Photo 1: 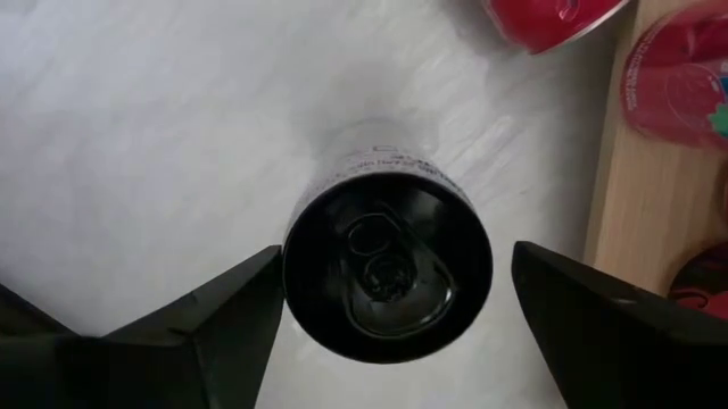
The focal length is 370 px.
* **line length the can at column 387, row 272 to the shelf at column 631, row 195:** 185 millimetres
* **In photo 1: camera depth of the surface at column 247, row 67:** 233 millimetres
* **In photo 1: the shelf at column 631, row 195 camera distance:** 211 millimetres
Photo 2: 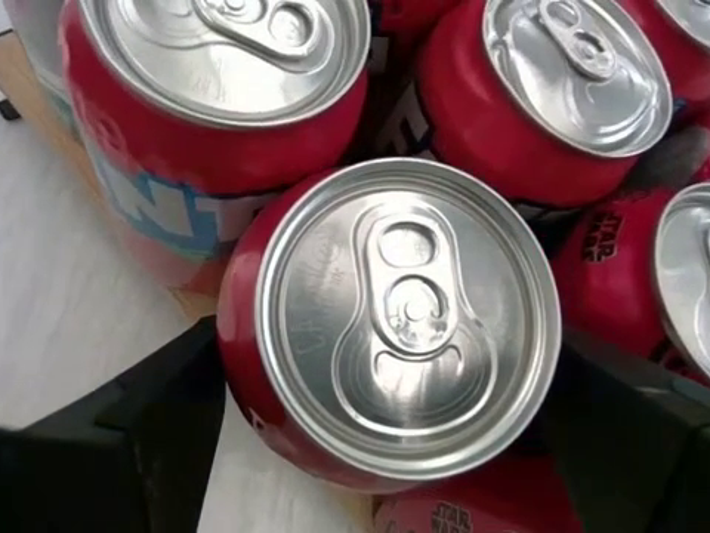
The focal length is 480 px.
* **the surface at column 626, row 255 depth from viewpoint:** 116 millimetres
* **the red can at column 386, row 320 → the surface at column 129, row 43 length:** 65 millimetres
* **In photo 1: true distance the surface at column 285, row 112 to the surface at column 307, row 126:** 17 millimetres
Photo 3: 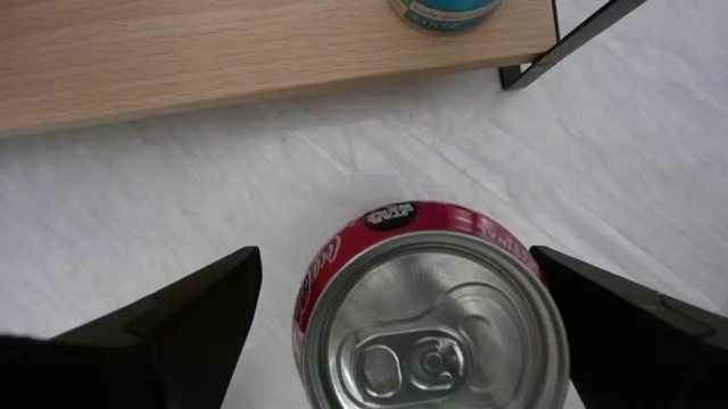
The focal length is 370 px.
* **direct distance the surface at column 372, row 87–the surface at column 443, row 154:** 52 millimetres
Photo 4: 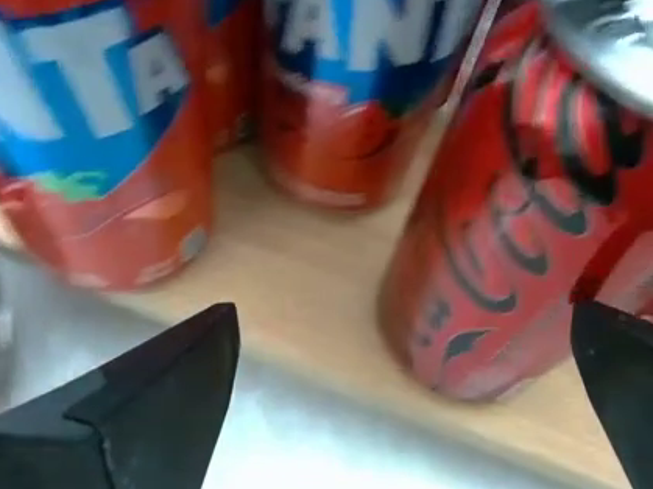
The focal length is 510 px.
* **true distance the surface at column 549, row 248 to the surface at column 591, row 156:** 23 millimetres
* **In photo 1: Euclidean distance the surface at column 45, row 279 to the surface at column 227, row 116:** 189 millimetres
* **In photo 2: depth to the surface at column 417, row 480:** 77 millimetres
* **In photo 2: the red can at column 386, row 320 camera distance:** 83 millimetres
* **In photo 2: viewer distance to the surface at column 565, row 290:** 124 millimetres
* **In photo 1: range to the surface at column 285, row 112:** 241 millimetres
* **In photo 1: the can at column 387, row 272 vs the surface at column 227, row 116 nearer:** The can at column 387, row 272
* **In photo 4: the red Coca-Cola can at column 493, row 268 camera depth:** 120 millimetres
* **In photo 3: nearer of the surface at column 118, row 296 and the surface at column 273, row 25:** The surface at column 273, row 25
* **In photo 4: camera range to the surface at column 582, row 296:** 113 millimetres
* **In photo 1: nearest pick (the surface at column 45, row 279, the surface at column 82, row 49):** The surface at column 82, row 49
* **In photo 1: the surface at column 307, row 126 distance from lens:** 243 millimetres
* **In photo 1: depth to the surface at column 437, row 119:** 241 millimetres
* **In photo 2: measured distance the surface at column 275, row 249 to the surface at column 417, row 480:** 44 millimetres
